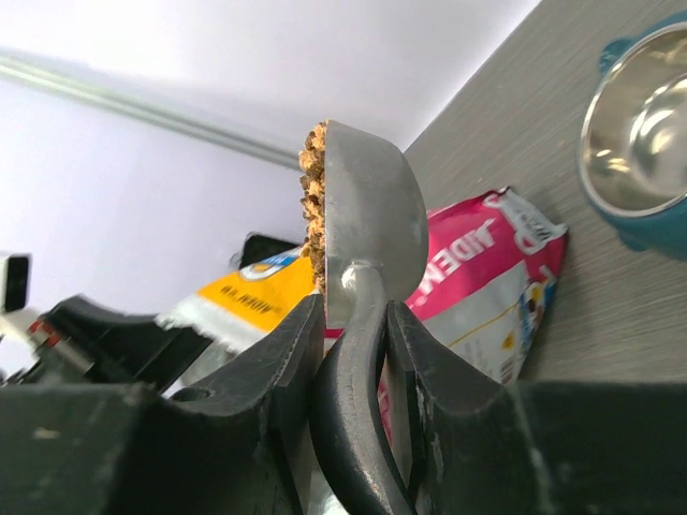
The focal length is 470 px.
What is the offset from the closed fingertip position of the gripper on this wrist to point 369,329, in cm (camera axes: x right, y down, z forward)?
(0.5, 0.2, -2.3)

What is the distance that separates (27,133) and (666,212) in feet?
3.169

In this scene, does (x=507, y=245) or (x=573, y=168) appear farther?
(x=573, y=168)

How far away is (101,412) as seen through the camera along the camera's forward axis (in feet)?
0.112

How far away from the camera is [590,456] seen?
0.031 metres

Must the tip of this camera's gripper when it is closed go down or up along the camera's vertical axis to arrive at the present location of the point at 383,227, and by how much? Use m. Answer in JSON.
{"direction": "up", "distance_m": 0.028}

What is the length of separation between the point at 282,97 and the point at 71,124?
1.297 feet

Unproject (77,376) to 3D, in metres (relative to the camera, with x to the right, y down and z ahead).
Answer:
(-0.185, 0.083, 0.328)

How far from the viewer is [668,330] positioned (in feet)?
0.998

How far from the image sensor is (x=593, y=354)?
1.175 ft

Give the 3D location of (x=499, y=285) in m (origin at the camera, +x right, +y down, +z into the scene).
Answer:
(0.123, 0.022, 0.359)

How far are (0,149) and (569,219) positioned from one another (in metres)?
0.906

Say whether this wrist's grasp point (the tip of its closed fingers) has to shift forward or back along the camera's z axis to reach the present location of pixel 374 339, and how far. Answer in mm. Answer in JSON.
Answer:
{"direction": "back", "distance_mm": 26}

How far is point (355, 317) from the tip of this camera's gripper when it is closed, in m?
0.016

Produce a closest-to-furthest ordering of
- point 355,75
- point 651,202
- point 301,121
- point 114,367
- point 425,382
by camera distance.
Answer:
point 425,382, point 651,202, point 114,367, point 355,75, point 301,121

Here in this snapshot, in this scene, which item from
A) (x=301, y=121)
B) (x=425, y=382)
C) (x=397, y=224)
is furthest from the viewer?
(x=301, y=121)

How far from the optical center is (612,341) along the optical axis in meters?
0.344

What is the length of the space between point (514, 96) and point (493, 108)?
45 millimetres

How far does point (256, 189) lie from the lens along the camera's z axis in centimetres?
96.8

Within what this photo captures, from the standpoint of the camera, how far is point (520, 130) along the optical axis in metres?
0.536

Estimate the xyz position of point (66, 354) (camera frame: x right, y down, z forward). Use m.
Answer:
(-0.193, 0.068, 0.329)

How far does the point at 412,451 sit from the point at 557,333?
1.204ft

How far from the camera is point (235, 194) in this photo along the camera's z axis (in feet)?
3.106

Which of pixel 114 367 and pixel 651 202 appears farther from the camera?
pixel 114 367

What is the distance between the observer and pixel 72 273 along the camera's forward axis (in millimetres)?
805

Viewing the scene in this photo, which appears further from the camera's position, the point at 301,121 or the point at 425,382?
the point at 301,121

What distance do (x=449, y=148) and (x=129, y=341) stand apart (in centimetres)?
53.3
